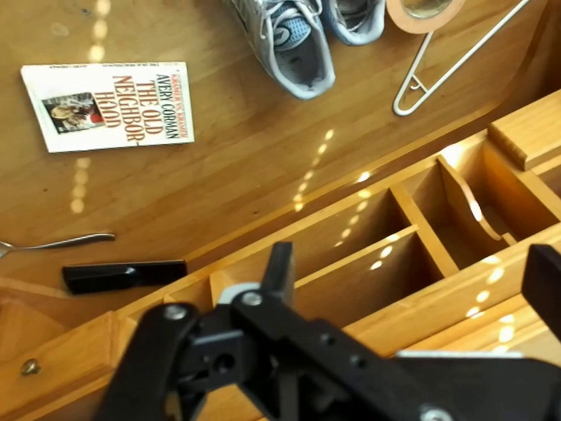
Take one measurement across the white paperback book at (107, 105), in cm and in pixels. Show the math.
Actual size ≈ 10.9 cm
Edge pixels: (104, 64), (110, 147)
Size in the image = sqrt((110 - 104)^2 + (147 - 64)^2) = 83 px
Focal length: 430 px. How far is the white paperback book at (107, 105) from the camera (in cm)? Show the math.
Distance = focal length * actual size / size in the image = 430 * 10.9 / 83 = 56.5 cm
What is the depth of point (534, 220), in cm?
52.8
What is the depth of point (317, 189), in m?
0.767
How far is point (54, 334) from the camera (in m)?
0.752
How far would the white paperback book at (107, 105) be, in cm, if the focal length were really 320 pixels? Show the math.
Distance = focal length * actual size / size in the image = 320 * 10.9 / 83 = 42.0 cm
